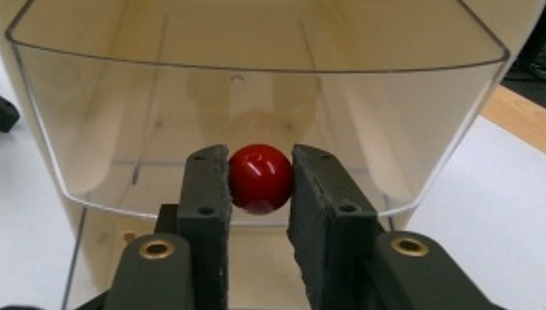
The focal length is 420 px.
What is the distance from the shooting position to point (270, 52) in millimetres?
245

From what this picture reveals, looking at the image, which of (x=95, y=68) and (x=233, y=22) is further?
(x=233, y=22)

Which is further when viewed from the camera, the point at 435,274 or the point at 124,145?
the point at 124,145

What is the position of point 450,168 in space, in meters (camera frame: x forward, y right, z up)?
(0.325, 0.130, -0.010)

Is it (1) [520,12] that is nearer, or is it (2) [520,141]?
(1) [520,12]

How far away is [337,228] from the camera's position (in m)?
0.07

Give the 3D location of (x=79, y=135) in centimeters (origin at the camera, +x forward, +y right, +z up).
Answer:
(11.3, -5.5, 0.5)

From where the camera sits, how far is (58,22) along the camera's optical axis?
127mm

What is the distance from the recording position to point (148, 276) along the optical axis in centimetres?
6.1

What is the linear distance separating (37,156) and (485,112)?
390 millimetres

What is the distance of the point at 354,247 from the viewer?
7.6cm

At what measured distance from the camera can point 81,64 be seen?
0.10m

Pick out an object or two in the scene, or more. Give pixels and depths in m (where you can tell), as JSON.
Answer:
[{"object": "clear door", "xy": [106, 122]}, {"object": "small red ball", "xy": [260, 178], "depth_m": 0.096}]

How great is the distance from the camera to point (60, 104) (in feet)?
0.34

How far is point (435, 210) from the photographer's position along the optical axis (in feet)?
0.96

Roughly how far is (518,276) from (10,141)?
13.62 inches

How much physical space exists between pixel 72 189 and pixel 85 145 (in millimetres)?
22

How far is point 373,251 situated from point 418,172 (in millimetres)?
79
